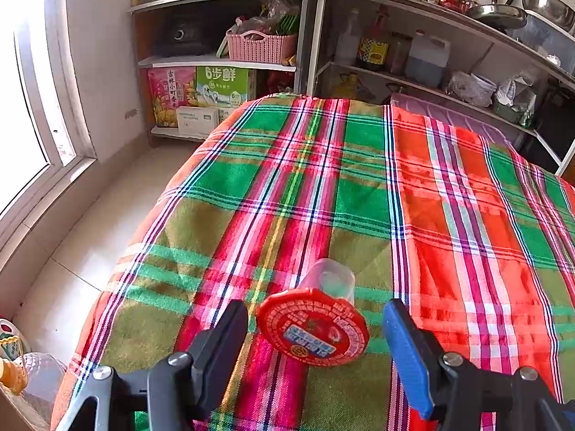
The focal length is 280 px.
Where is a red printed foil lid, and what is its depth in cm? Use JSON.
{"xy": [309, 326], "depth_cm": 10.7}
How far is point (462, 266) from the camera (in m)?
0.179
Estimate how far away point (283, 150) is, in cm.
24.5
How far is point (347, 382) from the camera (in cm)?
11.9
